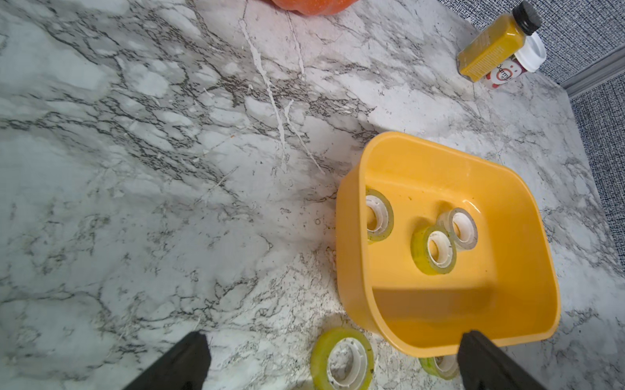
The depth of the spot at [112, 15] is 21 centimeters.
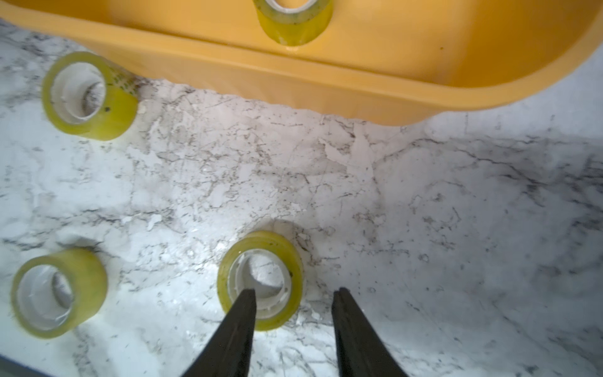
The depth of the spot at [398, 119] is 11 centimeters.
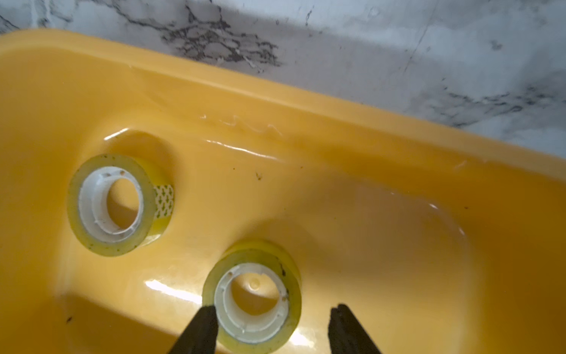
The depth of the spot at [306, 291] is 14 centimeters.
